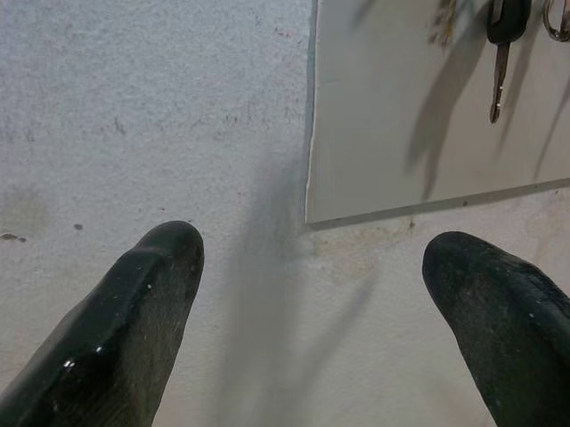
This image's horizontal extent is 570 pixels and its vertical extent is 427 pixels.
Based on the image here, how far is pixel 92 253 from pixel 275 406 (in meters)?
0.204

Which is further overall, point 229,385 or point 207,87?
point 229,385

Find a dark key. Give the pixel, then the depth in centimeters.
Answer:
[502,44], 22.5 centimeters

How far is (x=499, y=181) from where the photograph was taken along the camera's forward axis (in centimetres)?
29.8

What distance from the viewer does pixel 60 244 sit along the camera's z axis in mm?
183

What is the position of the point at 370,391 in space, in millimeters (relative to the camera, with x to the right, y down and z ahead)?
(79, 175, 352)

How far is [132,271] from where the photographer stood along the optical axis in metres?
0.070

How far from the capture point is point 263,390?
0.954 feet

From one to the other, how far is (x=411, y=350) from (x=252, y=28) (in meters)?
0.315

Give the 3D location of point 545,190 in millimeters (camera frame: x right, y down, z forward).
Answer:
(235, -20, 331)

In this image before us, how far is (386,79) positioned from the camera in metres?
0.219

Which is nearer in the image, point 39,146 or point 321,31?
point 39,146

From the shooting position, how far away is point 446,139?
256 millimetres

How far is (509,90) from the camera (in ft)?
0.852

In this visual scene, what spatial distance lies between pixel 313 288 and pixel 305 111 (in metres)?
0.129

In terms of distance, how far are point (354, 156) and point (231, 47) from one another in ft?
0.326

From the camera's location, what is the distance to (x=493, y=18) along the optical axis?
0.728 feet

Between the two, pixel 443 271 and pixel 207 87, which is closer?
pixel 443 271
